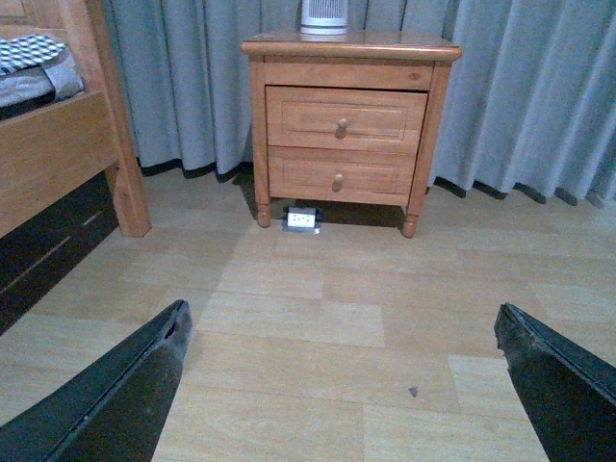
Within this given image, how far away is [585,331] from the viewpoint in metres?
0.812

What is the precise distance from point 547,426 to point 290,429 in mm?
597

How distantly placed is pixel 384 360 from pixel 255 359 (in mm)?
247

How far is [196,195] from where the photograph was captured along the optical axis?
129.8cm

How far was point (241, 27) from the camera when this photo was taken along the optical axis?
109.8 cm

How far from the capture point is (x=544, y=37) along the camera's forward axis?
103.8cm

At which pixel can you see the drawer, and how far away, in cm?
(345, 118), 91.8 cm

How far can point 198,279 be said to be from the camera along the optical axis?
932mm

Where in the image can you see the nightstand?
[351,47]

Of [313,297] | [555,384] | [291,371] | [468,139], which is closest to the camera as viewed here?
[555,384]

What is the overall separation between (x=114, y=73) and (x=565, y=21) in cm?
115.2

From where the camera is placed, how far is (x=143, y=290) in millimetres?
893

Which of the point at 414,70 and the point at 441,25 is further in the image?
the point at 441,25

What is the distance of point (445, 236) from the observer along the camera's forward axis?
44.42 inches

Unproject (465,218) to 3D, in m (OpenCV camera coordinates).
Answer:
(0.502, -0.059, 1.220)

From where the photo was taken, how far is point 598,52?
3.418 feet

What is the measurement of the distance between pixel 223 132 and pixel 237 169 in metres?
0.242

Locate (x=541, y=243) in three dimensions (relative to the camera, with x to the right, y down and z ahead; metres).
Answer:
(0.682, 0.019, 1.113)
